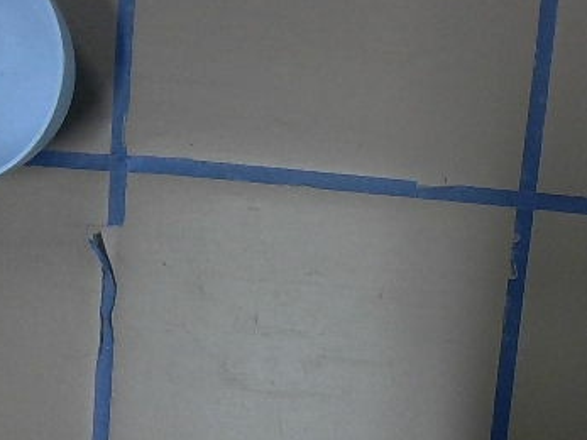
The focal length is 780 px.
How much distance separates the camera from the surface at (66, 337)? Answer in a sentence.
The depth is 19.5 inches.
Can you tell how far the surface at (340, 126) is from the camera? Answer in a sentence.
It's about 18.2 inches away.
The surface at (197, 423): less than 10 inches from camera? (Y/N)
N.
What's the distance between the surface at (66, 337) and the surface at (340, 126)? Tell me briefly.
Somewhere around 8.3 inches.
I need to know if the surface at (119, 342) is closer than 8 inches to the camera. (Y/N)
N.
camera to the surface at (112, 87) distance pls
Answer in a sentence.
That's 19.0 inches.
For this image, determine the depth of the surface at (68, 149). Tell me briefly.
Maybe 19.3 inches.
I'd like the distance from the camera to the surface at (386, 151). Tell me briefly.
Roughly 18.0 inches from the viewpoint.
